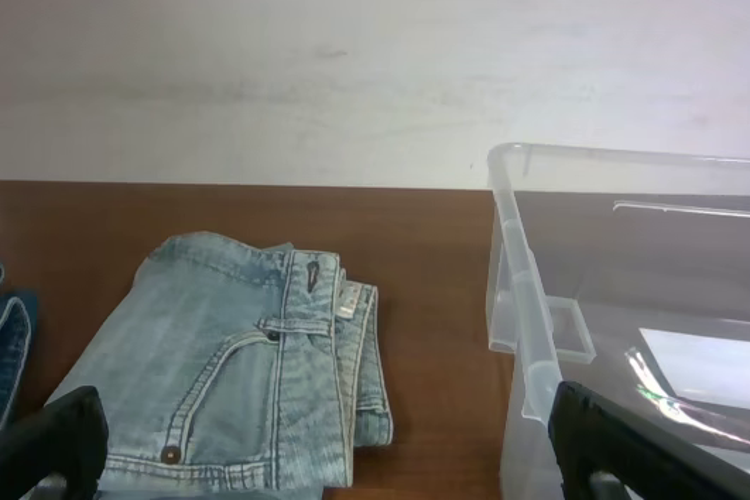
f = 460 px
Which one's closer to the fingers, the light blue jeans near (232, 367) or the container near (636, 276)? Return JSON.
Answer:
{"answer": "light blue jeans"}
